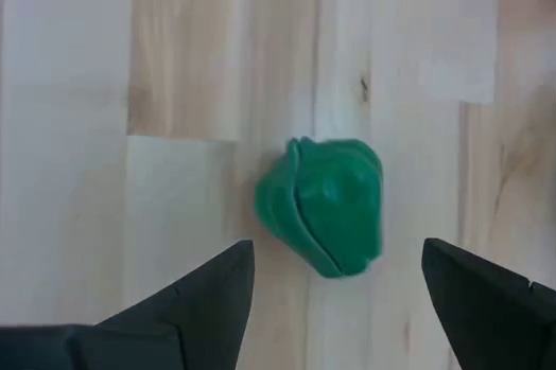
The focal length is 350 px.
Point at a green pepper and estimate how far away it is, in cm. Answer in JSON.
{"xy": [320, 186], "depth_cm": 11.6}
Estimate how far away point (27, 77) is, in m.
0.131
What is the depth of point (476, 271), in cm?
7.9
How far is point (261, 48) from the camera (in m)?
0.152
